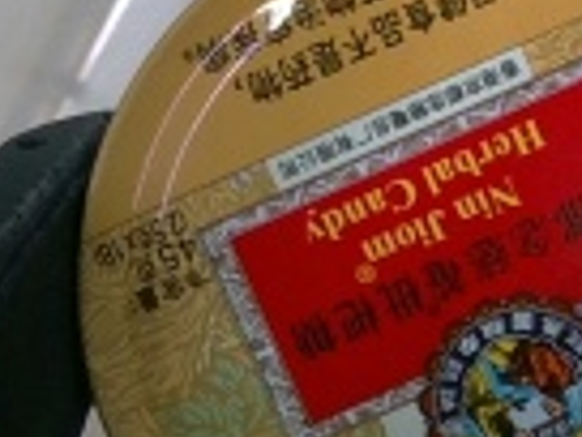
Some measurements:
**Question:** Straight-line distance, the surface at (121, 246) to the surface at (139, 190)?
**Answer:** 0.5 cm

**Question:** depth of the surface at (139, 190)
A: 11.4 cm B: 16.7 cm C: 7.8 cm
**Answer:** C

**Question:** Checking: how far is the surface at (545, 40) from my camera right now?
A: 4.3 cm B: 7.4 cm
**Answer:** B

